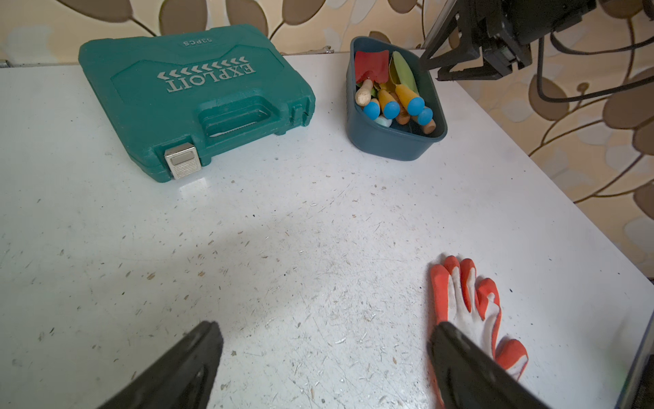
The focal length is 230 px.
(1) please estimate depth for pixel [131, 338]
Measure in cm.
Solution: 20.0 centimetres
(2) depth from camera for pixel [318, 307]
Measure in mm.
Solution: 254 millimetres
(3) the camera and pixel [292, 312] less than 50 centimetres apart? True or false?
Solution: True
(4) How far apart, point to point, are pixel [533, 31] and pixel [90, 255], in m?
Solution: 0.493 metres
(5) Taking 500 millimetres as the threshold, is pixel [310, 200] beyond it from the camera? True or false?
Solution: False
